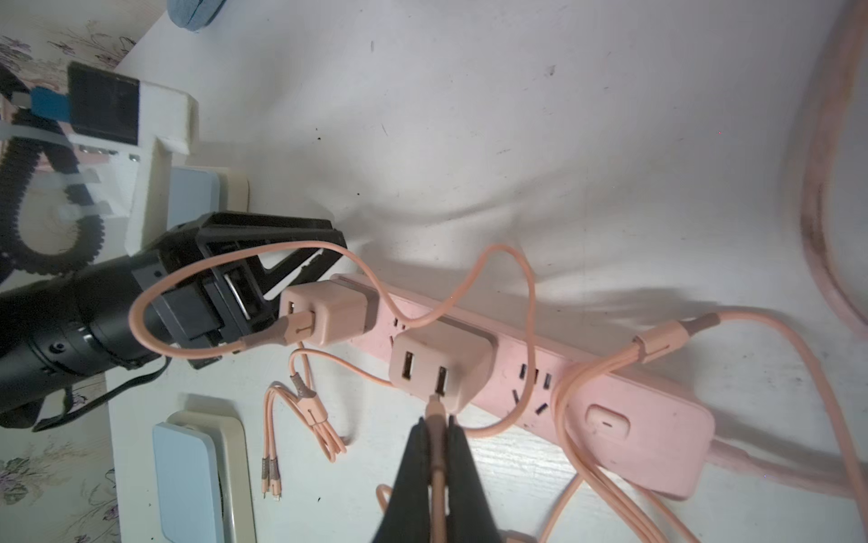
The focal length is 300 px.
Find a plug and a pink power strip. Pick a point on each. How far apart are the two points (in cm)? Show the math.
Plug: at (441, 363), depth ≈ 14.0 cm
Pink power strip: at (640, 423), depth ≈ 14.0 cm
Difference in the image plane ≈ 9.5 cm
Depth difference = 14.0 - 14.0 = 0.0 cm
Distance = sqrt(difference in the image plane^2 + depth difference^2) = sqrt(9.5^2 + 0.0^2) = 9.5 cm
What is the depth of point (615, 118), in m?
0.164
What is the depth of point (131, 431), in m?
0.470
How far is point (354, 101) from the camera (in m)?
0.246
